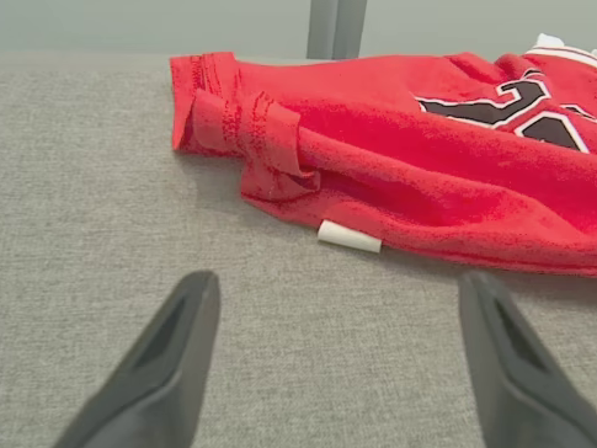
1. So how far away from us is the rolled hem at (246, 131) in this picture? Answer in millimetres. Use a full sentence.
The rolled hem at (246, 131) appears at a camera distance of 245 millimeters.
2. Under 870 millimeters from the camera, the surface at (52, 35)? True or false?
true
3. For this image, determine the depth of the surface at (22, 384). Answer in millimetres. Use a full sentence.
From the look of it, the surface at (22, 384) is 176 millimeters from the camera.
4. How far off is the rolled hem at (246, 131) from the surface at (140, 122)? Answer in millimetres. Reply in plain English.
Straight-line distance, the surface at (140, 122) to the rolled hem at (246, 131): 79 millimeters.
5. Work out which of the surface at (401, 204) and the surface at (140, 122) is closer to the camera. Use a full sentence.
Weighing the surface at (401, 204) against the surface at (140, 122) for camera distance, the nearer is the surface at (401, 204).
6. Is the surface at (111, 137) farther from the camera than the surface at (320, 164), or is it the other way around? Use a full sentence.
Of the pair the surface at (111, 137) and the surface at (320, 164), the one farther out is the surface at (111, 137).
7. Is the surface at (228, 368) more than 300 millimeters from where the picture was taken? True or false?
false
